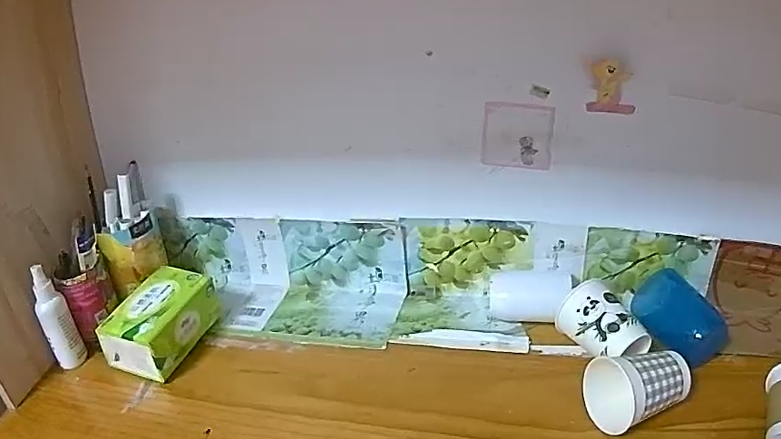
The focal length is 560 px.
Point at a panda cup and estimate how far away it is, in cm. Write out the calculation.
Position in the image: (603, 317)
Edges: (583, 348), (624, 305)
Size in the image = √((624 − 583)² + (348 − 305)²) = 59 px
True size ≈ 6.0 cm
Depth = focal length × true size ÷ size in the image = 560 × 6.0 ÷ 59 = 56.9 cm
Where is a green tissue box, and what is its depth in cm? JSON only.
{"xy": [159, 322], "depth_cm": 53.0}
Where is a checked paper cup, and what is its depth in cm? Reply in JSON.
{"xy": [635, 390], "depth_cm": 44.8}
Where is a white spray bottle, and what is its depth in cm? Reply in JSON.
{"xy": [56, 317], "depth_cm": 52.5}
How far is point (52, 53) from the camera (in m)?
0.50
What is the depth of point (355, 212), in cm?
63.2
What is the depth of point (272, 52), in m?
0.54
